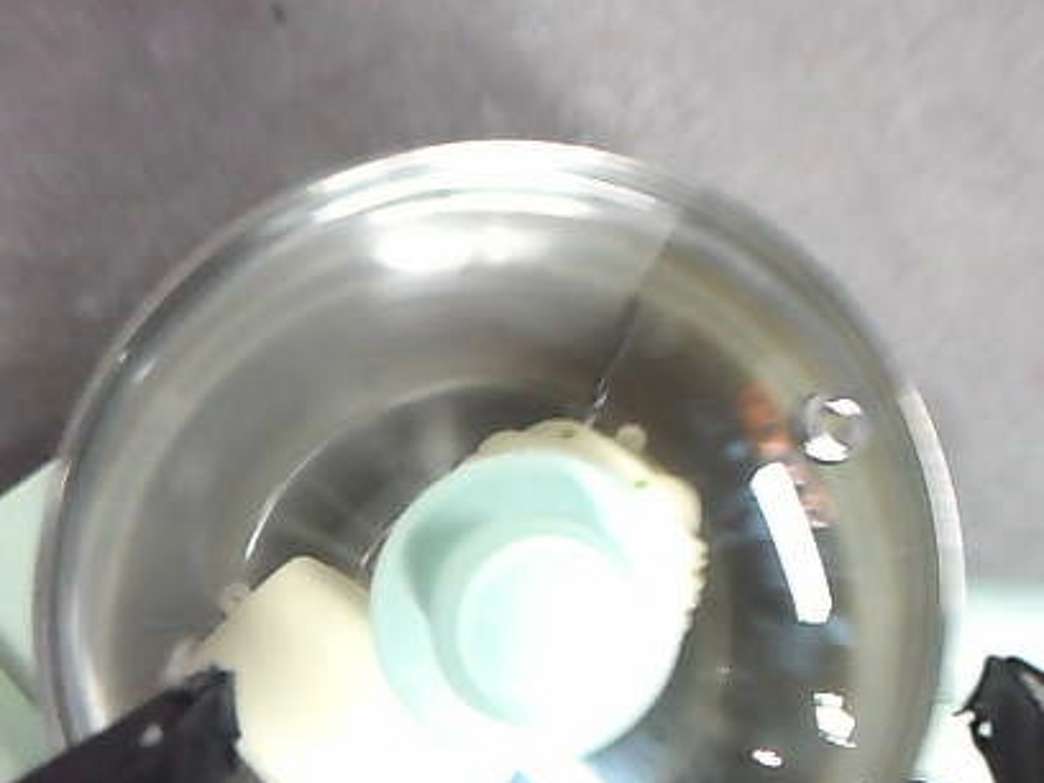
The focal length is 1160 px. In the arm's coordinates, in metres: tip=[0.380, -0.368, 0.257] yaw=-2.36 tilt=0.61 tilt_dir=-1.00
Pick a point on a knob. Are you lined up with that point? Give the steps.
Knob: at (543, 600)
Going straight down, the gripper lands at: (579, 699)
Error right in the picture ≈ -0.005 m
Error up in the picture ≈ 0.013 m
Picture right, in the arm's axes = (cos(yaw), sin(yaw)) = (cos(-2.36), sin(-2.36)) = (-0.710, -0.704)
Picture up, in the arm's axes = (-sin(yaw), cos(yaw)) = (0.704, -0.710)
Move = error right · picture right + error up · picture up = -0.005 · (-0.710, -0.704) + 0.013 · (0.704, -0.710) = (0.013, -0.006) m
New position = tip + move = (0.380, -0.368) + (0.013, -0.006) = (0.393, -0.374) m
Distance to move = √(0.013² + (-0.006)²) = 0.014 m
Lined up (within 0.02 m)? 0.014 < 0.02, so yes
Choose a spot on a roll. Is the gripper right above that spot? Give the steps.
Roll: at (326, 717)
Going straight down, the gripper lands at: (579, 699)
Error right in the picture ≈ -0.040 m
Error up in the picture ≈ -0.003 m
Picture right, in the arm's axes = (cos(yaw), sin(yaw)) = (cos(-2.36), sin(-2.36)) = (-0.710, -0.704)
Picture up, in the arm's axes = (-sin(yaw), cos(yaw)) = (0.704, -0.710)
Move = error right · picture right + error up · picture up = -0.040 · (-0.710, -0.704) + (-0.003) · (0.704, -0.710) = (0.026, 0.030) m
New position = tip + move = (0.380, -0.368) + (0.026, 0.030) = (0.406, -0.338) m
Distance to move = √(0.026² + 0.030²) = 0.040 m
Lined up (within 0.02 m)? 0.040 ≥ 0.02, so no
